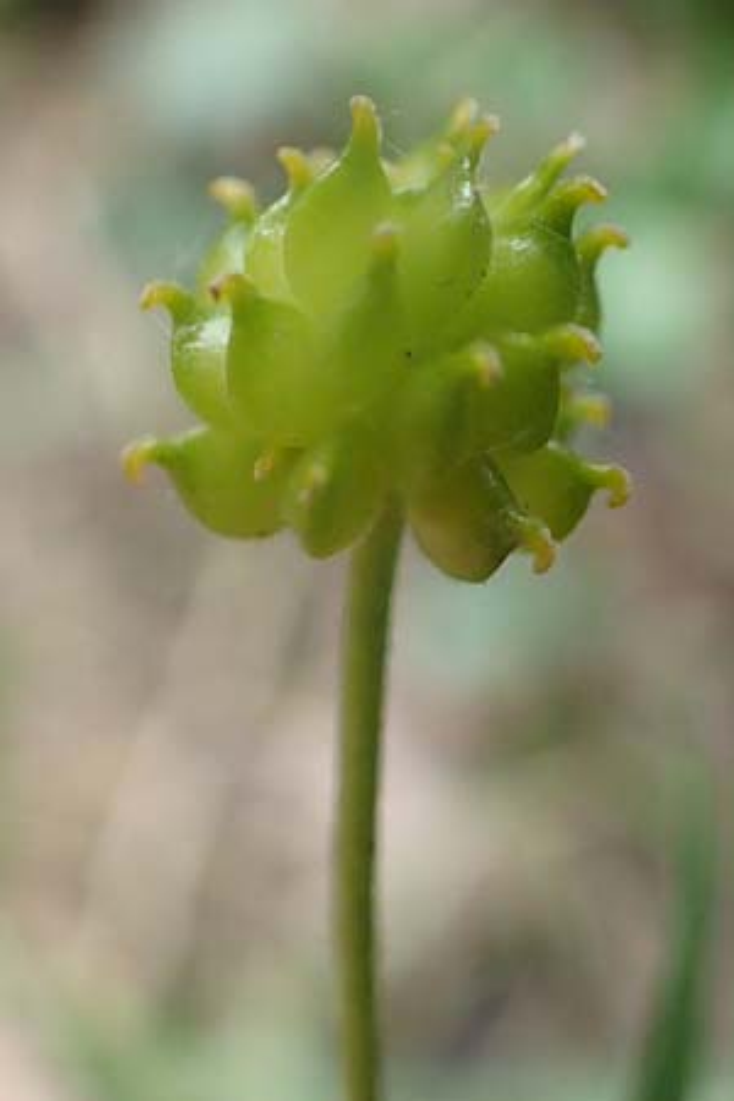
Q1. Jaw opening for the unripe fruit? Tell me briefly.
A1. 0.8 cm or so.

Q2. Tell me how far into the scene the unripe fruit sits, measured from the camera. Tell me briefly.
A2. Roughly 5.9 cm from the viewpoint.

